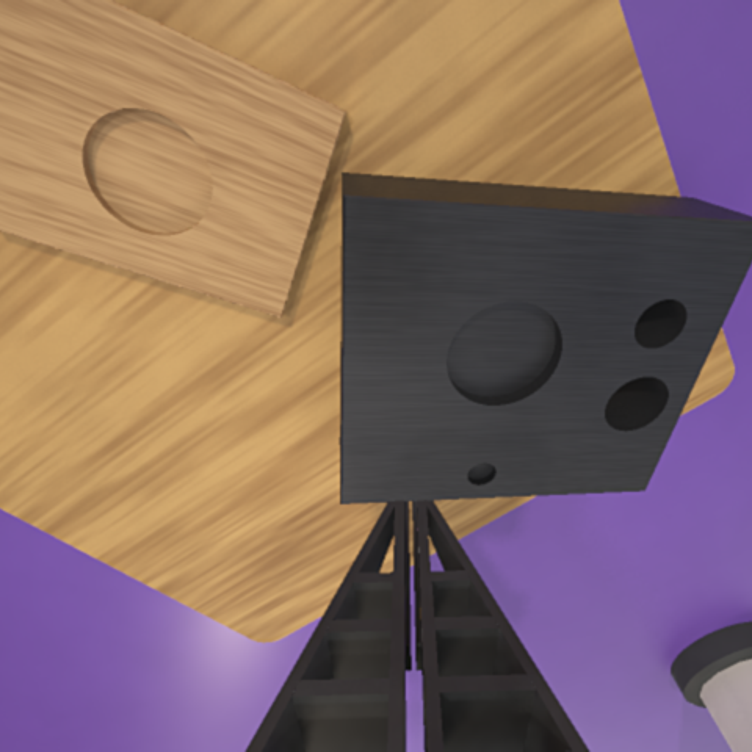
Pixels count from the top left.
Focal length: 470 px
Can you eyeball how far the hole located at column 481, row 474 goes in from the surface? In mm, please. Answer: 4
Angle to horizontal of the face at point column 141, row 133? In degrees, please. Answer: 0
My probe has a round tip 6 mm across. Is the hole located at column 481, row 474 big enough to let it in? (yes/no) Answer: Yes
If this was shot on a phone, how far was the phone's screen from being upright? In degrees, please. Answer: 58
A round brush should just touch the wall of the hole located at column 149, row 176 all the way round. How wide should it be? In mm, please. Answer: 35
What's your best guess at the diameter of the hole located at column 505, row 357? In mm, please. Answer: 39
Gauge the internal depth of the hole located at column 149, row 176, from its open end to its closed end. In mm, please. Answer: 4
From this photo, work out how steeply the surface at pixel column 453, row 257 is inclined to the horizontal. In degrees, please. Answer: 0
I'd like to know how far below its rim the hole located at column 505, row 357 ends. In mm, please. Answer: 6
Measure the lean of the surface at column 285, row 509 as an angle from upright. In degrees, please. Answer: 90
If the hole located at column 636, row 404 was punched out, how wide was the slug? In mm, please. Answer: 25
